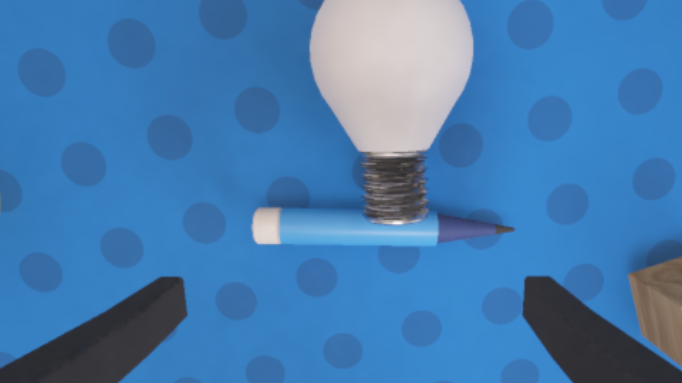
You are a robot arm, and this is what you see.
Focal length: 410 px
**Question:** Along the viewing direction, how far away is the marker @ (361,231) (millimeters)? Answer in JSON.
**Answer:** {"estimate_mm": 169}

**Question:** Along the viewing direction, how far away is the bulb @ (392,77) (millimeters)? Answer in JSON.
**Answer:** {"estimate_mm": 119}

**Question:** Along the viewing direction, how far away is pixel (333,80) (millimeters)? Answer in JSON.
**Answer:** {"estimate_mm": 129}

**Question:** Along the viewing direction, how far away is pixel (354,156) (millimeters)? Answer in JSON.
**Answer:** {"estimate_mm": 179}

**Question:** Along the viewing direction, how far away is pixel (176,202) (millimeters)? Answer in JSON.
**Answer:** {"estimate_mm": 188}

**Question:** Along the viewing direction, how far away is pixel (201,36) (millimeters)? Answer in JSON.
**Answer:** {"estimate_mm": 174}

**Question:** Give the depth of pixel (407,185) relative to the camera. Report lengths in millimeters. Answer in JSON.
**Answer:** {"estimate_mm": 142}

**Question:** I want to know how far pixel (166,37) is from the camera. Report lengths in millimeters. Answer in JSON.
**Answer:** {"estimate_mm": 175}

